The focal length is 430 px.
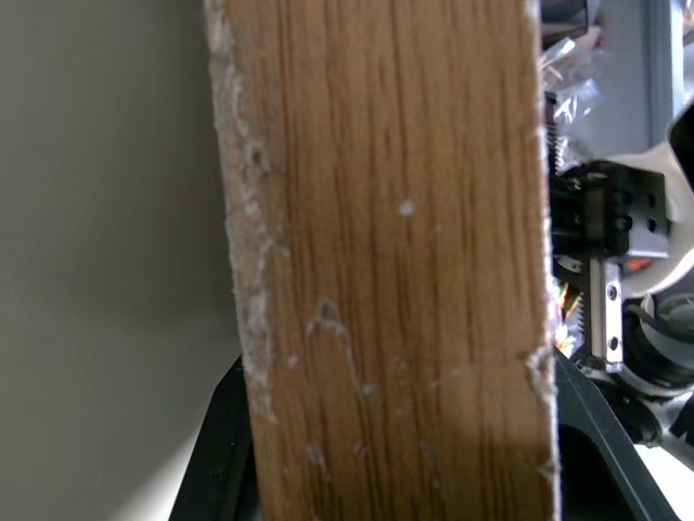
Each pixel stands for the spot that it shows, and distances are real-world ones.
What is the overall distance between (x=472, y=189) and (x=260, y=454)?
4.5 cm

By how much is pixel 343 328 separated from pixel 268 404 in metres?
0.015

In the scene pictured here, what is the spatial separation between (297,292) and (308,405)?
0.015 m

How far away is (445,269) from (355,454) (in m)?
0.027

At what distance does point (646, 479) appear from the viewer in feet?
0.198

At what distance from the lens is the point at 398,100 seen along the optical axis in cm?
5.3

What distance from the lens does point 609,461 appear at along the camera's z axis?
0.061 meters

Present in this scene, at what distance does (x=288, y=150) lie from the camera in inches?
2.16

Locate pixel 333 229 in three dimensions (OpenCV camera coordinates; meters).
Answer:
(-0.002, -0.004, 0.055)

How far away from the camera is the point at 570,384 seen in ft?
0.232

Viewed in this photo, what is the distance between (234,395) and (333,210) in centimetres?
3.9

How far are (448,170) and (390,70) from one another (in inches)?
0.56

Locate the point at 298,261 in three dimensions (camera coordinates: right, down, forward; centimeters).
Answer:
(-0.6, 0.0, 5.6)

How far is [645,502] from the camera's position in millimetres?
58

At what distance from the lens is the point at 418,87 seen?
0.052m

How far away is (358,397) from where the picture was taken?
5.6 cm

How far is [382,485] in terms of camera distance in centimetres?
5.7

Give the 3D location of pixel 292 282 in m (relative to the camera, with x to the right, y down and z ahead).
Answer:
(-0.007, 0.003, 0.057)
